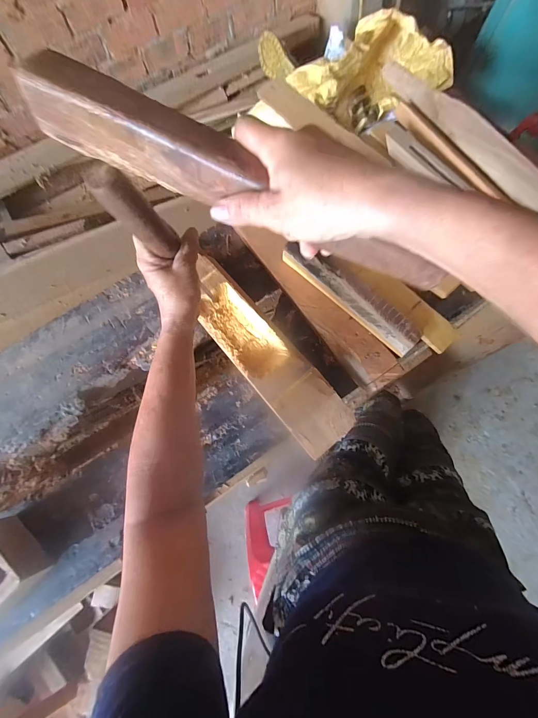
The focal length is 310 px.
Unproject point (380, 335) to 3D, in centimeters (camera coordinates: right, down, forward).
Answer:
(16.8, -3.6, 46.5)

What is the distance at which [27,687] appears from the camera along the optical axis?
2.999 feet

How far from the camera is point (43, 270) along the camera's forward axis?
0.83 m

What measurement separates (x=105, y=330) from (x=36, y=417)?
0.17 meters

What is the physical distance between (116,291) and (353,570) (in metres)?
0.56

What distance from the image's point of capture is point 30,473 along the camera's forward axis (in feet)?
1.68

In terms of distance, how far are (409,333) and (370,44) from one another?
45.67 inches

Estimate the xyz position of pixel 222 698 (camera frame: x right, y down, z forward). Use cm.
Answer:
(-3.3, 24.3, 22.0)

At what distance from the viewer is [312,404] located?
1.473 ft

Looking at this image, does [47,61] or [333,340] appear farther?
[333,340]

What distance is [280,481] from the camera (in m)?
1.10

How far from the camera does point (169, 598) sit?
245mm

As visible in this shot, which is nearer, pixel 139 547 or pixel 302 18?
pixel 139 547

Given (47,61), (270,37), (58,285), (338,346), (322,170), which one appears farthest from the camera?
(270,37)

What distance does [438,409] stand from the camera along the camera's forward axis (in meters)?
1.14

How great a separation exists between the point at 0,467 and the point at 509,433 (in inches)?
57.64

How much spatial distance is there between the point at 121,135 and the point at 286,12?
5.325 ft

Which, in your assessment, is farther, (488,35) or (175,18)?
(488,35)

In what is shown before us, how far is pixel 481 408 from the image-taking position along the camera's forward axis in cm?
116.6

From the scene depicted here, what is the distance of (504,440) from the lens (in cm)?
112.7

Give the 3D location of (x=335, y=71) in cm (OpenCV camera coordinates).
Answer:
(21.3, -91.4, 97.6)

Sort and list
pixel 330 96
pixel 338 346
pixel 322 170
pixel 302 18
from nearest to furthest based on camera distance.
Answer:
pixel 322 170 → pixel 338 346 → pixel 330 96 → pixel 302 18

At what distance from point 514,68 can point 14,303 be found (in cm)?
197.1
